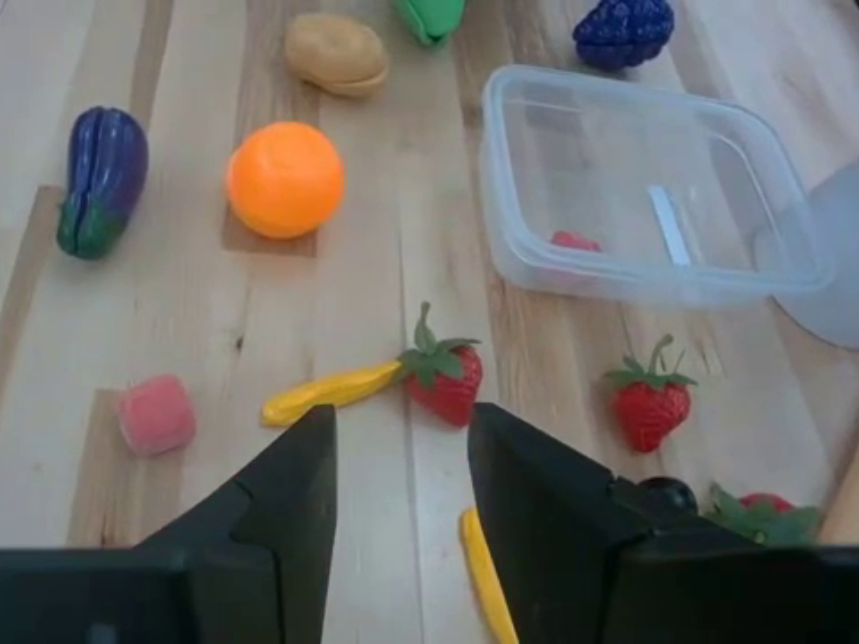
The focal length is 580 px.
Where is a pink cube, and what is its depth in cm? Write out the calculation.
Pixel: (156, 415)
Edges: (120, 428), (193, 404)
Size in pixels = √((193 − 120)² + (428 − 404)²) = 77 px
True size ≈ 2.7 cm
Depth = focal length × true size / size in pixels = 580 × 2.7 / 77 = 20.3 cm
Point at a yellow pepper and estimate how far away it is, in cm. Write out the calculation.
Pixel: (333, 389)
Edges: (261, 416), (402, 367)
Size in pixels = √((402 − 261)² + (416 − 367)²) = 149 px
True size ≈ 6.4 cm
Depth = focal length × true size / size in pixels = 580 × 6.4 / 149 = 24.9 cm
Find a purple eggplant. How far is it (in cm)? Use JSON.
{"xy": [101, 176], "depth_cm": 25.0}
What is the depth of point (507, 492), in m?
0.09
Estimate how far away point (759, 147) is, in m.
0.32
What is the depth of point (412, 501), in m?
0.24
